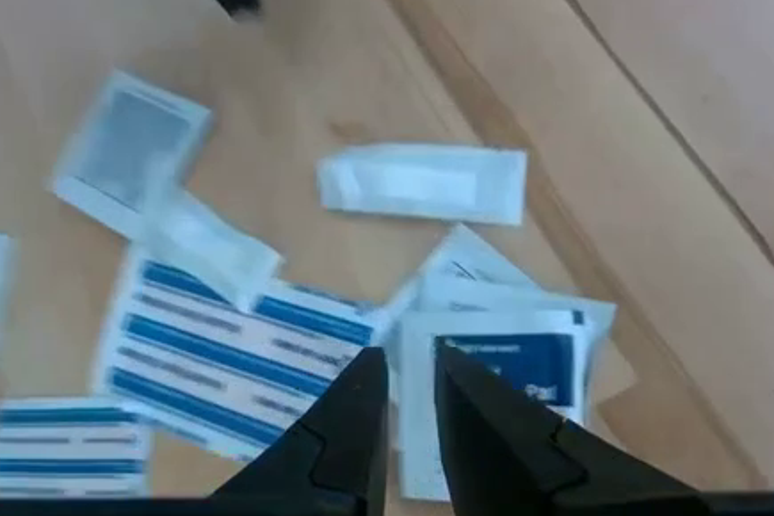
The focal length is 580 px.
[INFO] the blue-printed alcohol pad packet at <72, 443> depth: 7.3 in
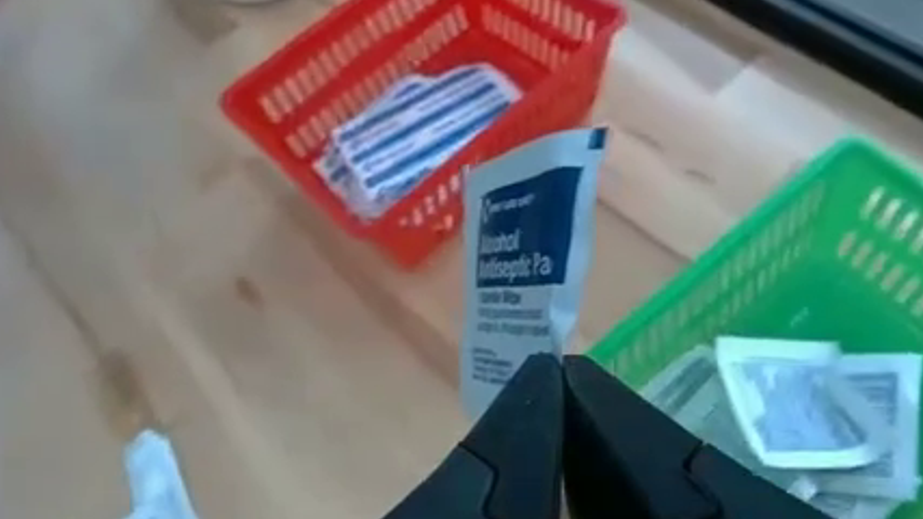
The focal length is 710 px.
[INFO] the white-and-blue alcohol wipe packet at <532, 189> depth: 4.7 in
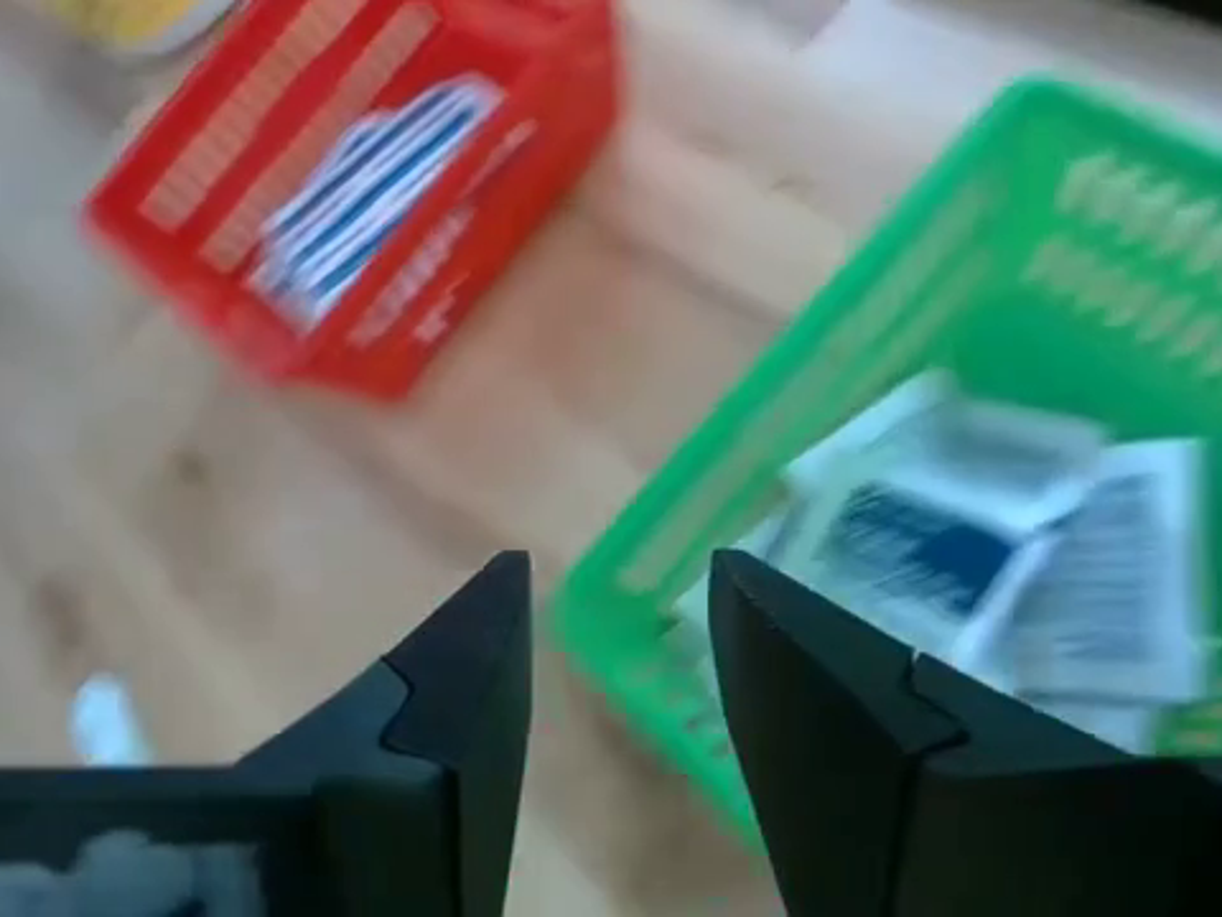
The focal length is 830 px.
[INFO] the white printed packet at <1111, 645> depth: 5.9 in
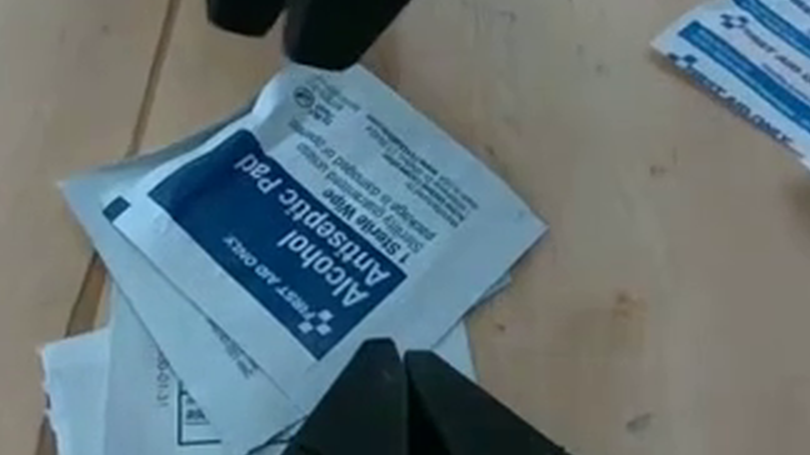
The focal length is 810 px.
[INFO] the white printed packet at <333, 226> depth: 5.0 in
